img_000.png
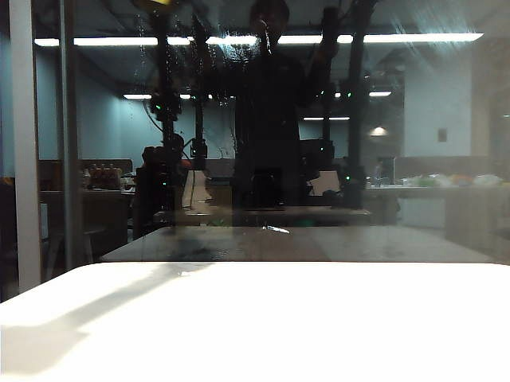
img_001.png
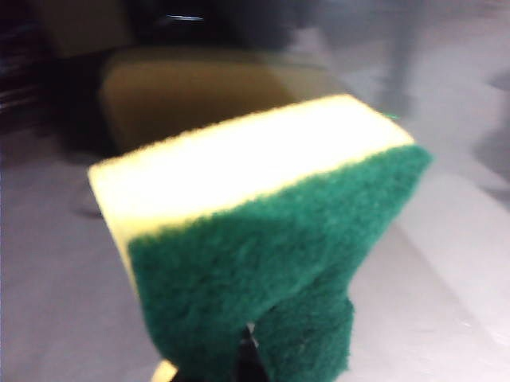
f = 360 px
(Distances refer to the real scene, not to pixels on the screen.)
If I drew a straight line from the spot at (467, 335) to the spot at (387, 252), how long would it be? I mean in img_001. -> 194 millimeters
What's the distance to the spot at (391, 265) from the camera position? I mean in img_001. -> 684 millimeters
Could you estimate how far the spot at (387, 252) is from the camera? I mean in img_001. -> 708 millimeters
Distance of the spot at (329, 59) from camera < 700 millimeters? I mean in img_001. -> nope
